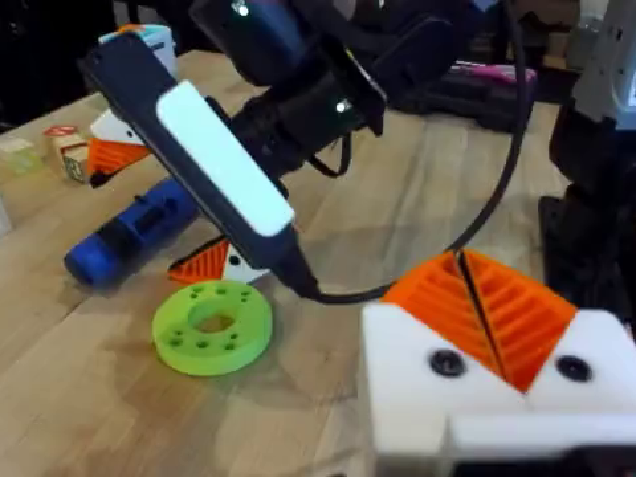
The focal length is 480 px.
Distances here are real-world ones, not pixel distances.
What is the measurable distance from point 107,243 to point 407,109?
0.548 metres

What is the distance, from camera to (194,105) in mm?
230

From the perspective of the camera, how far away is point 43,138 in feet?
2.176

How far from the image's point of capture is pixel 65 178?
0.579 m

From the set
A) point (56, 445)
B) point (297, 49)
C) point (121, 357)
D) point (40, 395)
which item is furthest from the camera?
point (121, 357)

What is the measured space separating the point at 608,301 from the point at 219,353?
33.4 centimetres

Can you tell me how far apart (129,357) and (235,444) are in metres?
0.112

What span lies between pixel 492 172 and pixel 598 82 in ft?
0.843

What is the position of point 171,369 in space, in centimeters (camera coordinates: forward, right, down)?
(35.7, -10.6, 9.5)

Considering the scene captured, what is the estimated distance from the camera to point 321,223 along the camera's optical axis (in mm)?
522

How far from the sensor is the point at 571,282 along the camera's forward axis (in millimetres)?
430

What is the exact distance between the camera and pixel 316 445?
31.0 centimetres

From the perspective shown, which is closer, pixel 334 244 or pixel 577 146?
pixel 577 146

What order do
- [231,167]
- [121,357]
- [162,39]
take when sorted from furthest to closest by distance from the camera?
[162,39]
[121,357]
[231,167]

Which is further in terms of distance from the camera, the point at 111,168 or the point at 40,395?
the point at 111,168

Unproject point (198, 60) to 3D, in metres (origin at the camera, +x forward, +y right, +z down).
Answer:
(0.987, -0.239, -0.358)

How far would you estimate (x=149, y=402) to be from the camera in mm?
333

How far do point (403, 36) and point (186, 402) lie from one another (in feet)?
0.920

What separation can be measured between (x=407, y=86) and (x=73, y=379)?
308 millimetres

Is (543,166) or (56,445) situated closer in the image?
(56,445)

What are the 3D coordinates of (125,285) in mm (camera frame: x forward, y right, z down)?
(430, -167, 41)

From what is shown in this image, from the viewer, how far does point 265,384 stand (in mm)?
347

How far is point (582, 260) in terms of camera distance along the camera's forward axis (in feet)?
1.454
